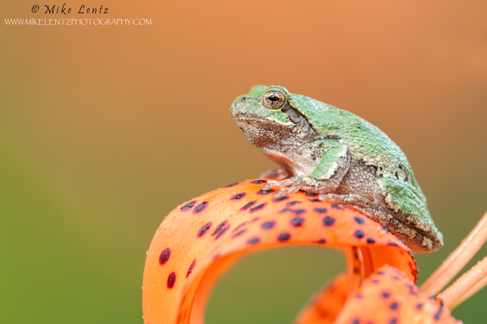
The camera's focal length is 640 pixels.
the tree frog at x=336, y=160 distance to camera ... 9 cm
measured distance pixel x=398, y=210 to the tree frog at x=336, y=160 ... 1 cm
pixel x=280, y=94 compared to pixel x=160, y=257, nearer ... Pixel x=160, y=257
